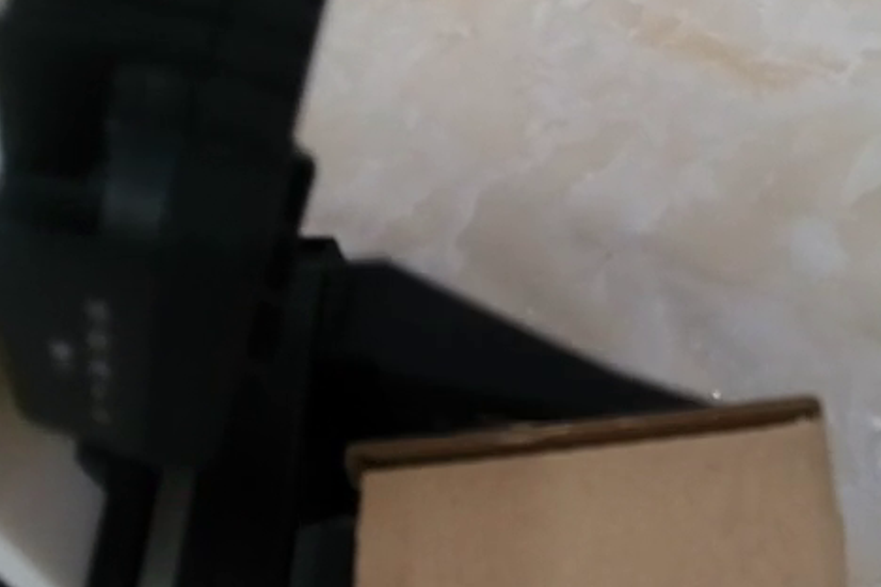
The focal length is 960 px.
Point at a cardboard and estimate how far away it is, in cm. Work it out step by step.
Location: (637, 563)
Edges: (358, 555), (842, 555)
Apparent size = 842 - 358 = 484 px
True size: about 5.8 cm
Depth = focal length * true size / apparent size = 960 * 5.8 / 484 = 11.5 cm
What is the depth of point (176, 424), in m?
0.080
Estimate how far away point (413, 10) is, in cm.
31.1
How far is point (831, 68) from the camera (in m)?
0.253
